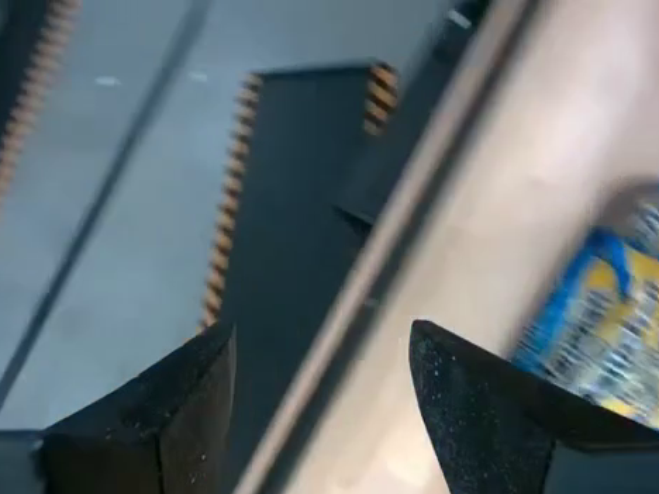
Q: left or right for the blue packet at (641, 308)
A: right
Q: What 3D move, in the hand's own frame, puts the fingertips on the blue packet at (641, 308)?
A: right by 19.3 centimeters / down by 5.8 centimeters / forward by 13.3 centimeters
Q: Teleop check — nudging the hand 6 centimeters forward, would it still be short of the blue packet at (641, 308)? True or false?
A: true
